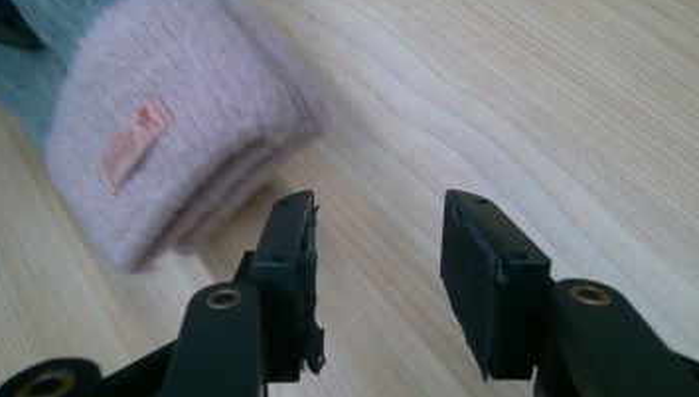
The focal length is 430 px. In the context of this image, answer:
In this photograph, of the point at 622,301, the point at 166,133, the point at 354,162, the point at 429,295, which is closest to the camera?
the point at 622,301

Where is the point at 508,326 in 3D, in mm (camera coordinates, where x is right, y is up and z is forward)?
(27, -22, 73)

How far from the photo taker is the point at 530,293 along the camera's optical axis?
0.233 ft

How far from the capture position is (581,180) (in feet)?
0.549

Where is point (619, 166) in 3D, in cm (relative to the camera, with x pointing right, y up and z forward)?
(10.5, 1.2, 16.8)

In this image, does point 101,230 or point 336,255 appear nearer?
point 101,230

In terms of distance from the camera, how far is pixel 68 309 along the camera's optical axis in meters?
0.174

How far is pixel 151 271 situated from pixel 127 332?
0.98 inches

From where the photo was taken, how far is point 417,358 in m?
0.153

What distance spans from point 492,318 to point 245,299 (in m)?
0.042

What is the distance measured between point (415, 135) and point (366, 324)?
80 millimetres

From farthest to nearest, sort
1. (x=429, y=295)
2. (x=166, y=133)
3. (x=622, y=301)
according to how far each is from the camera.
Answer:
1. (x=429, y=295)
2. (x=166, y=133)
3. (x=622, y=301)

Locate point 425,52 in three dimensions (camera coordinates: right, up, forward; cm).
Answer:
(3.5, 6.7, 19.5)

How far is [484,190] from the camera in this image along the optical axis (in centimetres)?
17.1

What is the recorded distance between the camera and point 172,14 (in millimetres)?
127

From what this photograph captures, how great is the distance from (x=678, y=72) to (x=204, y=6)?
18.7 centimetres

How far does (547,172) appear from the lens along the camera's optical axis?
17.0 centimetres

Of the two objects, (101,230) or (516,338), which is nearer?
(516,338)

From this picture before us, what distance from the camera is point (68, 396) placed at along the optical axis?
0.053 m

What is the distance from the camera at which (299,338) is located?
0.242ft

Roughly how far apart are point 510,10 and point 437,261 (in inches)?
4.84

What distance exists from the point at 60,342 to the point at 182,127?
4.45 inches

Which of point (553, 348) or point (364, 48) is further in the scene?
point (364, 48)
